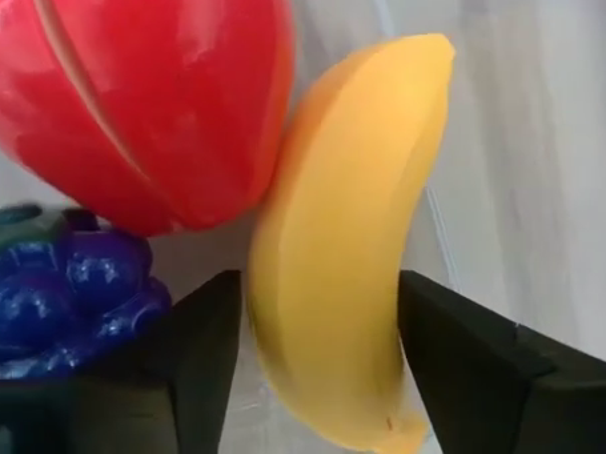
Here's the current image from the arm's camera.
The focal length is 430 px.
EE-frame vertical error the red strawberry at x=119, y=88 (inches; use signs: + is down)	-2.0
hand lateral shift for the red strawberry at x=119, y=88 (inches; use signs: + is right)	-1.3
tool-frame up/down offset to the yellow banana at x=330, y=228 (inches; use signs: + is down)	-0.9
